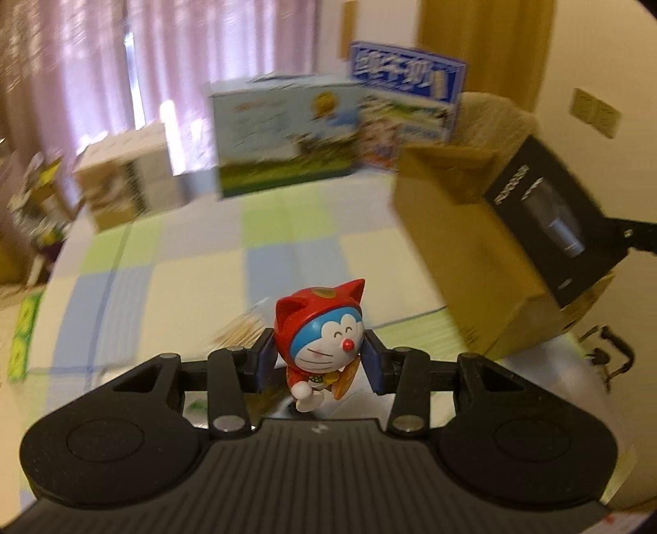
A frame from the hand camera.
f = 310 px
Which would be easier to squeeze onto a nearly full shelf, the cardboard box at (286,130) or the Doraemon figurine? -> the Doraemon figurine
Would a sticker reading 'bigger of the pair' be misplaced if it went on the cardboard box at (286,130) rather than the Doraemon figurine? -> no
